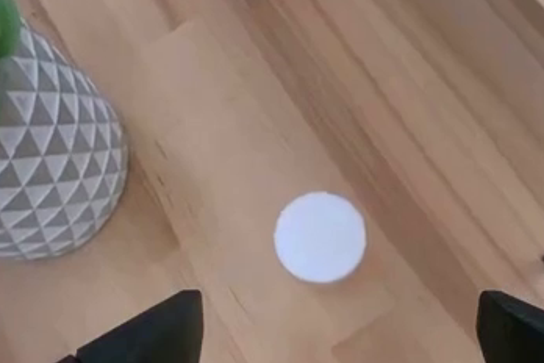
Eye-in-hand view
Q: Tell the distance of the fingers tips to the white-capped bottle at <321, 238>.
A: 0.139 m
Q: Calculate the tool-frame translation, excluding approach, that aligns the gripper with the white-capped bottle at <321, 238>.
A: right by 0.001 m, then down by 0.039 m
